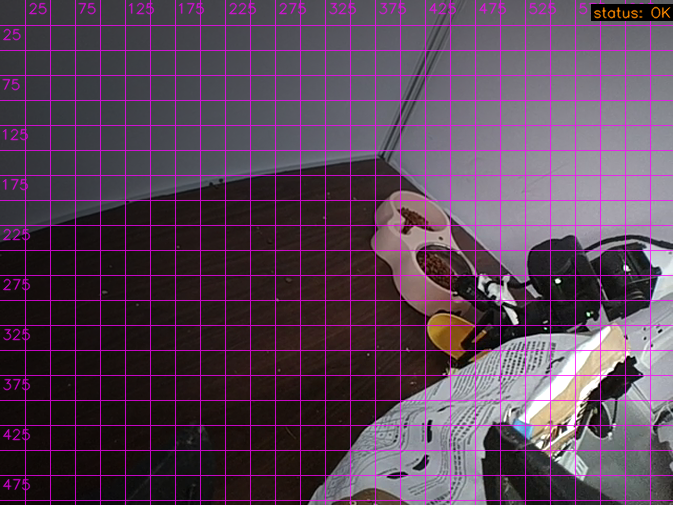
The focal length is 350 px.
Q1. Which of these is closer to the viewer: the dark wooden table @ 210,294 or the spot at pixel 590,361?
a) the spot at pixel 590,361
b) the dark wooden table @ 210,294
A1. a

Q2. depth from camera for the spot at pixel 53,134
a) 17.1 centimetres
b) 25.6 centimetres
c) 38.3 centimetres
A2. c

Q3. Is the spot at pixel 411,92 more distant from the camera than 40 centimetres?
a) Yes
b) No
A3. a

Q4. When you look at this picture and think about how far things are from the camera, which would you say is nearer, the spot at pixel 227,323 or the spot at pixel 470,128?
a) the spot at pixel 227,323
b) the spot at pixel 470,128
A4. a

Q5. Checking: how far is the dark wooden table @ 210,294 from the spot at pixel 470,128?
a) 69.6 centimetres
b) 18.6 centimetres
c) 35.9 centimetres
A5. a

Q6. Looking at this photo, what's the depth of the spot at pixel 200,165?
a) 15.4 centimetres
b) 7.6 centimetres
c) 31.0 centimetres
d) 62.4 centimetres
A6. d

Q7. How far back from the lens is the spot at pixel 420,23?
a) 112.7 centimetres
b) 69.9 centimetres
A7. b

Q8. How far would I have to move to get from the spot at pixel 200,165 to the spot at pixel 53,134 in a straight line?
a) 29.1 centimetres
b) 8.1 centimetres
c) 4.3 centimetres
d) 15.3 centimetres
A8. a

